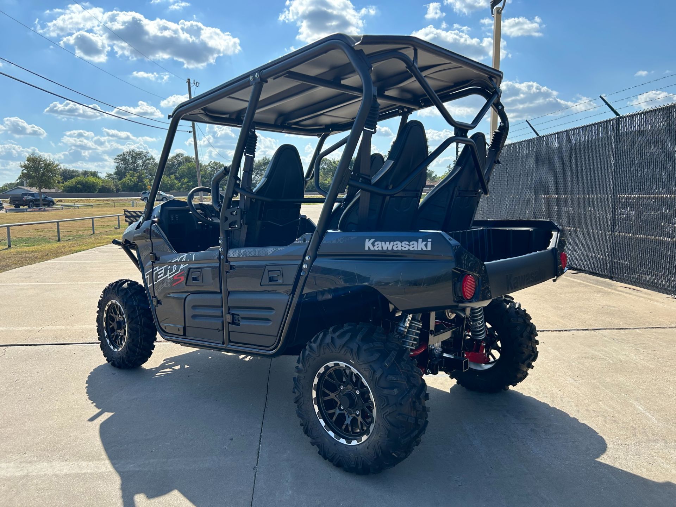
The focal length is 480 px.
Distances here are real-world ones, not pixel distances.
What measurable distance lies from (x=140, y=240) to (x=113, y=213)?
105 ft

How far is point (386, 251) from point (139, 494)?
1827mm

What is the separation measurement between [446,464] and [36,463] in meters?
2.40

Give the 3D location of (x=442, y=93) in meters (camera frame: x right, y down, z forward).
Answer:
(0.81, -1.25, 3.79)

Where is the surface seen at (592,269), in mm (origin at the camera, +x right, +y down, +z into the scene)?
(4395, 271, 8367)

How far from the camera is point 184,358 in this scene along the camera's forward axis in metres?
4.69

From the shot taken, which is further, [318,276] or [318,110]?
[318,110]

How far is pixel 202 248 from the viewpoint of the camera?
4656mm

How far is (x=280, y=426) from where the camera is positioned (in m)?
3.29

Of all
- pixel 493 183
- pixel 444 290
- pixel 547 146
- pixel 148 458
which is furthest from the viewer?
pixel 493 183

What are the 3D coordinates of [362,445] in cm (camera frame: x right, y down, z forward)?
(13, 104, 263)

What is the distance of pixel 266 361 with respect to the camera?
15.0ft

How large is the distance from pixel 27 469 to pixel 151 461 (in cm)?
69

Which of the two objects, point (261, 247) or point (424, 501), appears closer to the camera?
point (424, 501)

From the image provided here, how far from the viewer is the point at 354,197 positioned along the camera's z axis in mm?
3129

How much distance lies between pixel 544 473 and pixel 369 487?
3.23 feet

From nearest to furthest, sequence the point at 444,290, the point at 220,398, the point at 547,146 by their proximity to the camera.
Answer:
the point at 444,290 → the point at 220,398 → the point at 547,146

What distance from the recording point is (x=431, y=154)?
115 inches

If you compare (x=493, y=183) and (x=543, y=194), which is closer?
(x=543, y=194)

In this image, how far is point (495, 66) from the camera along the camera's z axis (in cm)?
1072

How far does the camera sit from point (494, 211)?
11.5 meters

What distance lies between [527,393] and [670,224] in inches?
175

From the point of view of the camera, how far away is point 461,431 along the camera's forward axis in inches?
126
